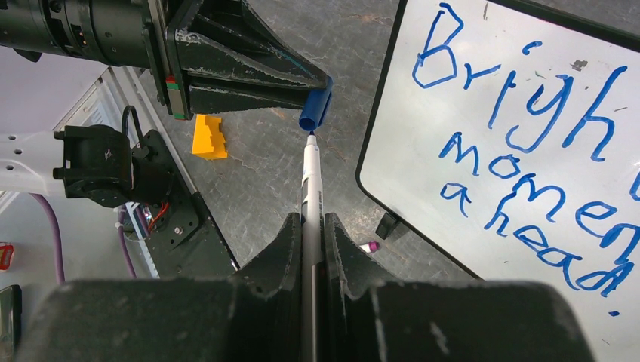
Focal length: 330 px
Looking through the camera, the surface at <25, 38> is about 0.188 meters away.
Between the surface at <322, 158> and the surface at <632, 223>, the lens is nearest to the surface at <632, 223>.
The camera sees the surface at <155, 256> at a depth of 0.477 meters.
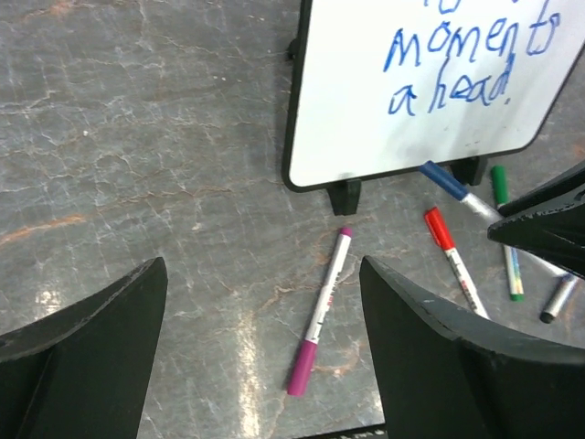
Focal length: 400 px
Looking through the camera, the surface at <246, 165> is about 0.328 meters away.
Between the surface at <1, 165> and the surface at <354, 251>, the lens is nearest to the surface at <1, 165>.
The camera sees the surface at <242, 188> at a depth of 0.322 meters.
